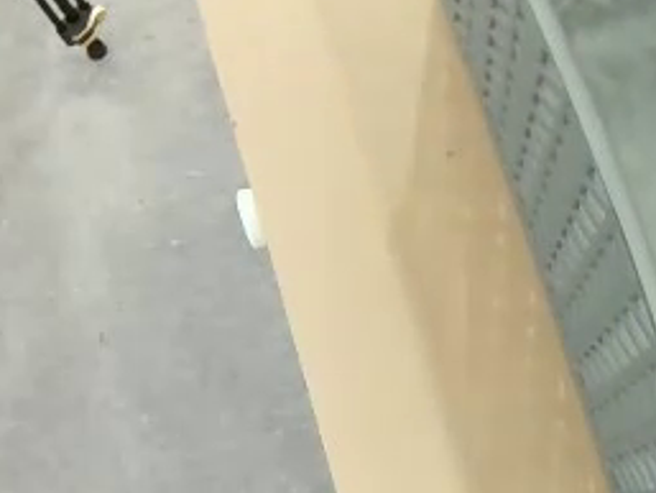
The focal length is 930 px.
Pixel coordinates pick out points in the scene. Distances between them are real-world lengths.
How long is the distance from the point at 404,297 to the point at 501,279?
36 millimetres

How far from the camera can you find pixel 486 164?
1.132 feet

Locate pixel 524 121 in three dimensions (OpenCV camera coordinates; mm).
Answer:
(62, -40, 284)

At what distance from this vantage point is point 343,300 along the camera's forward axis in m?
0.333

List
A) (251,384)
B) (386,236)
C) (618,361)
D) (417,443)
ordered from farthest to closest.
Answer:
(251,384) > (386,236) > (417,443) > (618,361)

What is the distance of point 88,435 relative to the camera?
3.985ft

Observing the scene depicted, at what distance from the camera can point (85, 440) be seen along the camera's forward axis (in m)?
1.213

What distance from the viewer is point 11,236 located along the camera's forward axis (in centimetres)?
131.8

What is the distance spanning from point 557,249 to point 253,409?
0.960 meters

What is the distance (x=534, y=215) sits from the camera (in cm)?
31.2

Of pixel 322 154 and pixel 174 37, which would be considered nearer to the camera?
pixel 322 154

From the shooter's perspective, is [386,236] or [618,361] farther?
[386,236]

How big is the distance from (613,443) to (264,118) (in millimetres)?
179

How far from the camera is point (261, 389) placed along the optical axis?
1213 millimetres

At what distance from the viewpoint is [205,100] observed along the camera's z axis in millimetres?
1355

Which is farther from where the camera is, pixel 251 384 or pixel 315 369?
pixel 251 384

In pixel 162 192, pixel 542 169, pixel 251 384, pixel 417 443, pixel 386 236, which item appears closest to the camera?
pixel 542 169

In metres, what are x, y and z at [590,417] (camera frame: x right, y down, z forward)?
(0.091, 0.057, 0.306)

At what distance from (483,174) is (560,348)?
7.1 centimetres

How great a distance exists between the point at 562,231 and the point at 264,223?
0.119 m

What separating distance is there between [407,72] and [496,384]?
12.6 centimetres

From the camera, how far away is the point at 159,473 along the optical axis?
1191 millimetres

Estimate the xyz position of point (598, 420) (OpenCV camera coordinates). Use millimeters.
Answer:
(91, 56, 295)
